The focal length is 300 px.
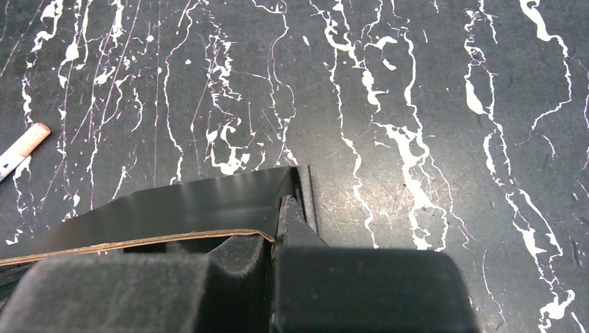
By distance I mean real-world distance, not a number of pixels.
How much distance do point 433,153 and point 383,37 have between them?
100 millimetres

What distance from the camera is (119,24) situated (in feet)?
0.918

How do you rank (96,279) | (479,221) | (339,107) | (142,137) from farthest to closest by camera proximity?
1. (142,137)
2. (339,107)
3. (479,221)
4. (96,279)

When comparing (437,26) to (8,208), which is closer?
(437,26)

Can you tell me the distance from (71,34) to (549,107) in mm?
407

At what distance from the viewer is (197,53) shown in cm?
25.8

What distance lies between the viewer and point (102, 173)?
0.246 meters

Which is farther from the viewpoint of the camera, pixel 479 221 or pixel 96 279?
pixel 479 221

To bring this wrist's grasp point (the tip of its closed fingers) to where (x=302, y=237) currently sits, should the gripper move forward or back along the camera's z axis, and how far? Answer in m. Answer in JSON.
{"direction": "back", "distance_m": 0.056}

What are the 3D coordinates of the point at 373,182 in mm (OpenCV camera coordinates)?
(54, 9, 210)

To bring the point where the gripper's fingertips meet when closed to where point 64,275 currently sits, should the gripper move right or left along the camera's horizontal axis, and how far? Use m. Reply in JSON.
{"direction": "left", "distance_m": 0.017}

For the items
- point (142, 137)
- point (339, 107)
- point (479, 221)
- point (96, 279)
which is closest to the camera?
point (96, 279)

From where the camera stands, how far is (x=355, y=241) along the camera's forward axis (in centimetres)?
20.3

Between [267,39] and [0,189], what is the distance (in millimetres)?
264

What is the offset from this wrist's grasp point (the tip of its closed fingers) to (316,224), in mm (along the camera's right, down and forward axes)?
(23, 20, 60)

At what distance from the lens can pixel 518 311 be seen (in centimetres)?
17.9

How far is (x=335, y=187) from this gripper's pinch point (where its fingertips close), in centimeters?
7.4

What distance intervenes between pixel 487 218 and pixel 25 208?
1.164ft

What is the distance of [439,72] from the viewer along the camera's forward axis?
0.220m

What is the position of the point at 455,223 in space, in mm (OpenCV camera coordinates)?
(105, 35, 195)

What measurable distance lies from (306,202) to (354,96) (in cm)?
8.8

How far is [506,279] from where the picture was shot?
0.183m

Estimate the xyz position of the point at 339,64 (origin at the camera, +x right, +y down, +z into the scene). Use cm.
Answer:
(3.4, -8.2, 23.5)

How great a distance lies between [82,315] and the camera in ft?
0.098

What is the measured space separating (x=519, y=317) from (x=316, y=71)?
211mm

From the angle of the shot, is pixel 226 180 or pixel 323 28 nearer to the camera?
pixel 226 180

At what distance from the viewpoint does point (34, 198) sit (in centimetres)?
25.1
